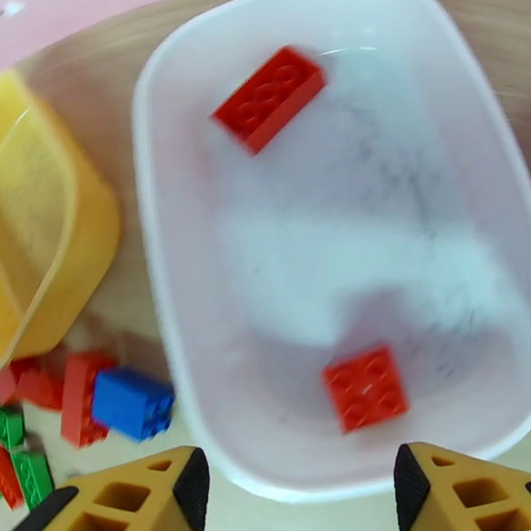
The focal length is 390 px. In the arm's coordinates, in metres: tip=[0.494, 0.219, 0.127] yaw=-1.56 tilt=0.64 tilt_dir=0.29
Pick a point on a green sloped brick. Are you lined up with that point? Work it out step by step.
Green sloped brick: at (31, 465)
Going straight down, the gripper lands at: (335, 407)
Gap right in the image ≈ -0.247 m
Gap up in the image ≈ -0.087 m
Image right, in the arm's axes = (cos(yaw), sin(yaw)) = (cos(-1.56), sin(-1.56)) = (0.011, -1.000)
Image up, in the arm's axes = (-sin(yaw), cos(yaw)) = (1.000, 0.011)
Move = gap right × image right + gap up × image up = -0.247 × (0.011, -1.000) + (-0.087) × (1.000, 0.011) = (-0.090, 0.246) m
Goal = tip + move = (0.494, 0.219) + (-0.090, 0.246) = (0.404, 0.465) m
Distance to move = √((-0.090)² + 0.246²) = 0.262 m
Lined up (within 0.02 m)? 0.262 ≥ 0.02, so no
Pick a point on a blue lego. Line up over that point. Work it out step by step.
Blue lego: at (132, 404)
Going straight down, the gripper lands at: (335, 407)
Gap right in the image ≈ -0.115 m
Gap up in the image ≈ -0.010 m
Image right, in the arm's axes = (cos(yaw), sin(yaw)) = (cos(-1.56), sin(-1.56)) = (0.011, -1.000)
Image up, in the arm's axes = (-sin(yaw), cos(yaw)) = (1.000, 0.011)
Move = gap right × image right + gap up × image up = -0.115 × (0.011, -1.000) + (-0.010) × (1.000, 0.011) = (-0.011, 0.115) m
Goal = tip + move = (0.494, 0.219) + (-0.011, 0.115) = (0.483, 0.334) m
Distance to move = √((-0.011)² + 0.115²) = 0.116 m
Lined up already (within 0.02 m)? 0.116 ≥ 0.02, so no
